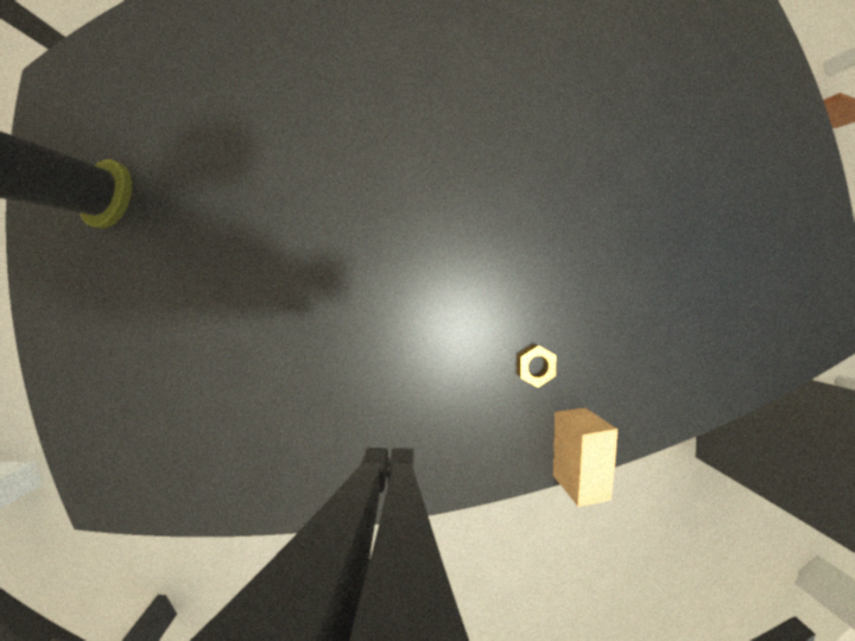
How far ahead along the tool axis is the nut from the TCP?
For the fingertips to be even with the nut, the arm must advance 11.6 in.
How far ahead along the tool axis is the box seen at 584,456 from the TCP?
For the fingertips to be even with the box, the arm must advance 8.9 in.
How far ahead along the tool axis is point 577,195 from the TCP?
For the fingertips to be even with point 577,195, the arm must advance 12.0 in.
